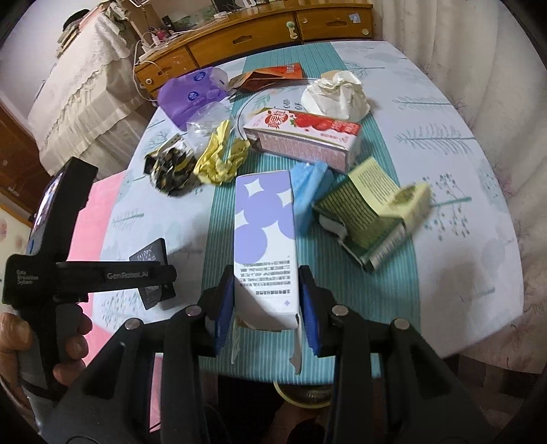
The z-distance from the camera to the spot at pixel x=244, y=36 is 26.6 in.
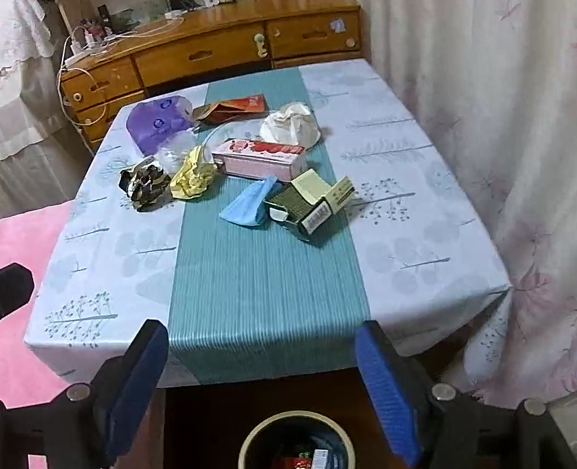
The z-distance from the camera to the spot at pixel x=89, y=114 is 46.7 in.
